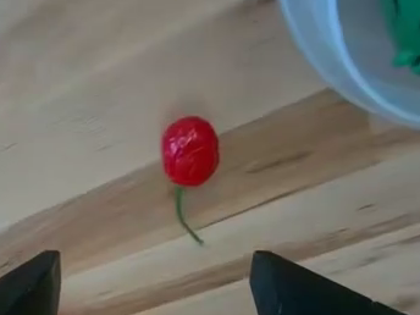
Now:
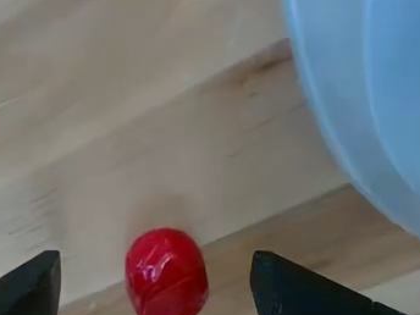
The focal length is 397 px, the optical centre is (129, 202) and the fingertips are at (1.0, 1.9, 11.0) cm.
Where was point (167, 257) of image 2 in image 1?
[193, 133]
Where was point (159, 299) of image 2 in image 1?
[183, 160]
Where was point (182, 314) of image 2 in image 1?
[203, 173]
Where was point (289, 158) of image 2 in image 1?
[282, 68]
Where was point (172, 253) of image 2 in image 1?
[194, 134]
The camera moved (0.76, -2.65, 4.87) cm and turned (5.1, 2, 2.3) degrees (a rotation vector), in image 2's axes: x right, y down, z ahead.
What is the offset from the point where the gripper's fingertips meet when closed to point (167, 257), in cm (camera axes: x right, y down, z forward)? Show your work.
Same point in image 1: (193, 133)
Lens distortion: small
Corrected for the turn = (193, 133) rotated by (-5.1, -2, -2.3) degrees = (176, 167)
Disparity in y = 167 − 257 = -90 px
Pixels from centre = 167 − 202 = -35 px
Depth = (focal length × move down − pixels from centre × move ahead) ÷ disparity = (397 × (-2.65) − (-35) × 4.87) ÷ (-90) = (-1052.05 − (-170.45)) ÷ (-90) = -881.6 ÷ (-90) = 9.8 cm
Right of the camera = (x − centre x) × depth ÷ focal length = (167 − 129) × 9.8 ÷ 397 = 0.9 cm
Down from the camera = (y − centre y) × depth ÷ focal length = (257 − 202) × 9.8 ÷ 397 = 1.4 cm
From the fingertips = (right, down, depth) − fingertips = (0.9, 1.4, 9.8) − (1.0, 1.9, 11.0) = (-0.1, -0.5, -1.2) cm
Would closing now pinch that exact spot? yes
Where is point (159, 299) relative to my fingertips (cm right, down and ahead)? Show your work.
Same point in image 1: (183, 160)
Lens distortion: small
Corrected for the turn = (183, 160) rotated by (-5.1, -2, -2.3) degrees = (168, 194)
Disparity in y = 194 − 299 = -105 px
Pixels from centre = 194 − 202 = -8 px
Depth = (focal length × move down − pixels from centre × move ahead) ÷ disparity = (397 × (-2.65) − (-8) × 4.87) ÷ (-105) = (-1052.05 − (-38.96)) ÷ (-105) = -1013.09 ÷ (-105) = 9.6 cm
Right of the camera = (x − centre x) × depth ÷ focal length = (159 − 129) × 9.6 ÷ 397 = 0.7 cm
Down from the camera = (y − centre y) × depth ÷ focal length = (299 − 202) × 9.6 ÷ 397 = 2.3 cm
From the fingertips = (right, down, depth) − fingertips = (0.7, 2.3, 9.6) − (1.0, 1.9, 11.0) = (-0.3, 0.4, -1.4) cm
Would closing now pinch that exact spot? yes
